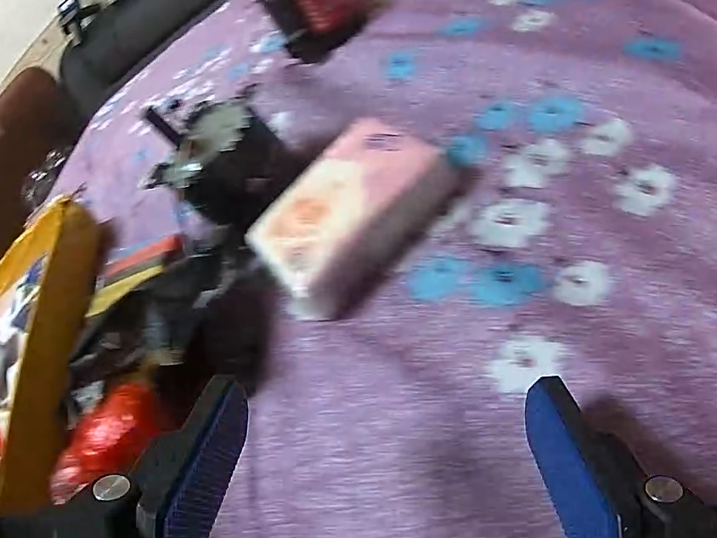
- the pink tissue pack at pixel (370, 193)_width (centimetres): 7.5
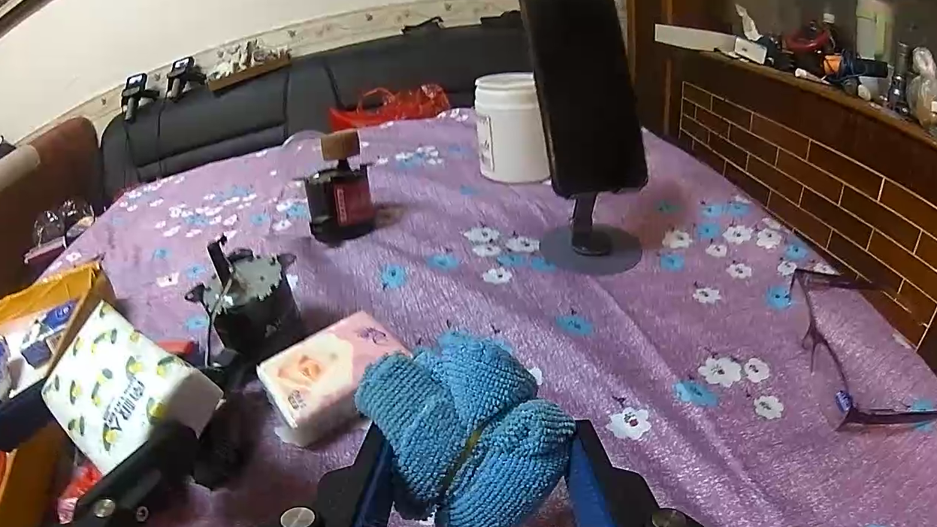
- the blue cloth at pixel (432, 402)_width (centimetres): 5.2
